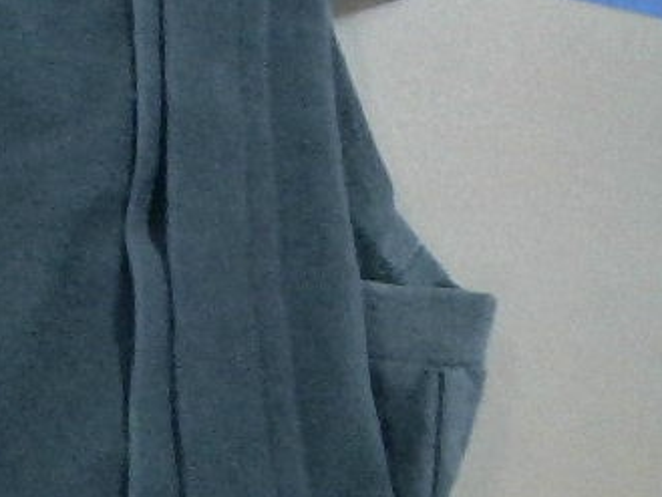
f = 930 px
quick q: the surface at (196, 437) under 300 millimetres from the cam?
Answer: yes
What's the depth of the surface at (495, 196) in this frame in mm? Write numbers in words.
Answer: two hundred nineteen millimetres
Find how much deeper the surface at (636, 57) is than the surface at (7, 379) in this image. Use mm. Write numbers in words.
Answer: one hundred ten millimetres
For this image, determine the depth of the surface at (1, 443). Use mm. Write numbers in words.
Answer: one hundred forty-four millimetres
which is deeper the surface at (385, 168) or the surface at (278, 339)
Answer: the surface at (385, 168)
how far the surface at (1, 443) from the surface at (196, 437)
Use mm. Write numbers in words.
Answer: thirty-three millimetres
